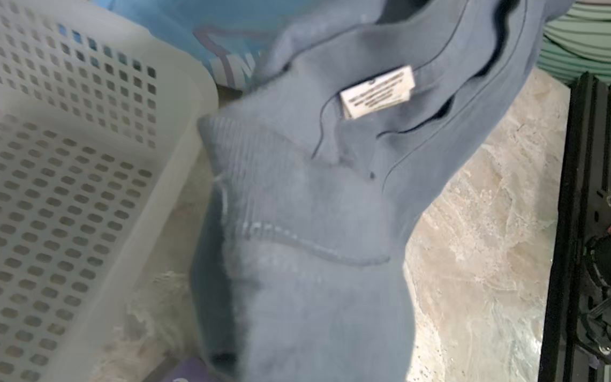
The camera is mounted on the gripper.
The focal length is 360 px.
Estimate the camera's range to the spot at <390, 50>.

approx. 13.4 centimeters

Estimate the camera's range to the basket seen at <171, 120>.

approx. 27.8 centimeters

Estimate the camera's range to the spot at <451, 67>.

approx. 15.0 centimeters

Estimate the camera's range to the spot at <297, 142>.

approx. 11.1 centimeters

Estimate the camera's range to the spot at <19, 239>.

approx. 28.0 centimeters

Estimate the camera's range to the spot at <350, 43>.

approx. 12.7 centimeters

